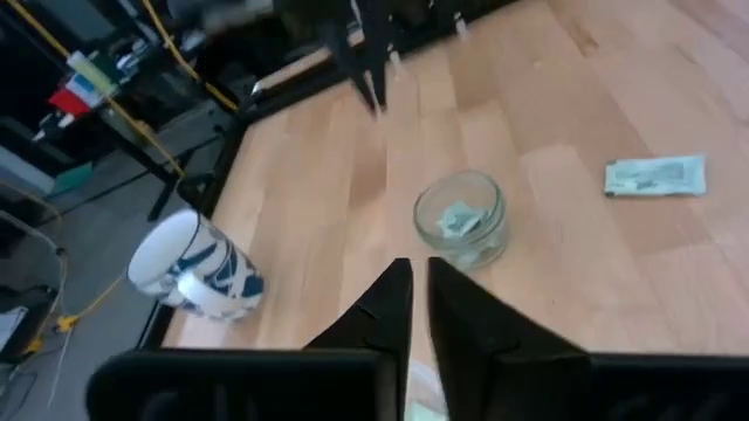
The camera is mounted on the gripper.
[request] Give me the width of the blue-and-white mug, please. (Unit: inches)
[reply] about 3.0 in
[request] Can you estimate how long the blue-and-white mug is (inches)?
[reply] about 4.9 in
